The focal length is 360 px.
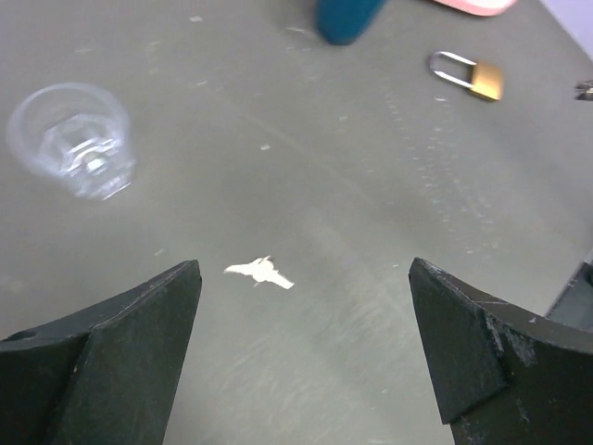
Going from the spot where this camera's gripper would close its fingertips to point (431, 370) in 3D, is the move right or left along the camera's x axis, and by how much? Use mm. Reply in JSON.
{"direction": "right", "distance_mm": 44}

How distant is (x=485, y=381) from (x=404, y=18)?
1.895ft

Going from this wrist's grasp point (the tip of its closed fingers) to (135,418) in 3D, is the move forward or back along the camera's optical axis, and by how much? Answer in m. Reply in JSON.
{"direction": "back", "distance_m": 0.055}

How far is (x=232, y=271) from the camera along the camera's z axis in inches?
15.25

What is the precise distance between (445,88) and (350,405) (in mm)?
445

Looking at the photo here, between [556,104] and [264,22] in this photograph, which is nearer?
[264,22]

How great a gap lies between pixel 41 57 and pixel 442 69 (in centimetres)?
51.3

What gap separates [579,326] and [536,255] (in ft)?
0.355

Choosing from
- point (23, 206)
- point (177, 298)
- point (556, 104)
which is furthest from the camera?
point (556, 104)

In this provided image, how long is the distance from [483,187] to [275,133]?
0.976 ft

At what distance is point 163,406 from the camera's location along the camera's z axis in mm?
112

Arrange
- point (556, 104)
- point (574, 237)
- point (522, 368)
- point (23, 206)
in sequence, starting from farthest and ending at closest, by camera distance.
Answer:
point (556, 104)
point (574, 237)
point (23, 206)
point (522, 368)

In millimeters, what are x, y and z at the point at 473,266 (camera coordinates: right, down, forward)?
(223, 56, 467)

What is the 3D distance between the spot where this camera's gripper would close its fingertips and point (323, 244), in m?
0.273

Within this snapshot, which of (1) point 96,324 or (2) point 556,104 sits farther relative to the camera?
(2) point 556,104

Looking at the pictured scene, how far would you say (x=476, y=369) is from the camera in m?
0.090

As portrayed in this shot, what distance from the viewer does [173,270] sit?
0.425ft

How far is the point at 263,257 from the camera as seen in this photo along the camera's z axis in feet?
1.310

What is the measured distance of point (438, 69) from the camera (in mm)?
530

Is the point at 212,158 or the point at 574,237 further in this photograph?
the point at 574,237

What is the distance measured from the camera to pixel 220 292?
0.379 m

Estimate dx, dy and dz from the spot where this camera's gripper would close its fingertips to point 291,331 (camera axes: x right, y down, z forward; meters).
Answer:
(-0.012, 0.097, 0.240)

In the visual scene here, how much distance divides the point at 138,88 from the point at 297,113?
7.34 inches

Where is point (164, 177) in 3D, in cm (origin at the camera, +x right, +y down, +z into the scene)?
(-14.8, -4.9, 39.2)

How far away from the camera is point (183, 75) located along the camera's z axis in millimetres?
425

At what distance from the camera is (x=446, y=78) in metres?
0.525

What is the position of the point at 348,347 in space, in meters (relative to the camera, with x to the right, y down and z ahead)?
(0.053, 0.138, 0.401)
